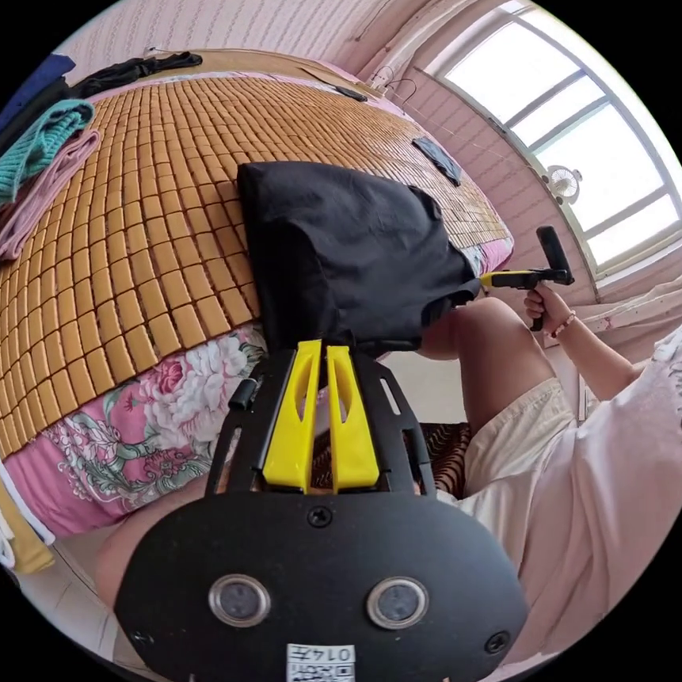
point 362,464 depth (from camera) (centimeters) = 6.4
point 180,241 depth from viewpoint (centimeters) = 16.8
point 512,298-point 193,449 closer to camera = point 193,449
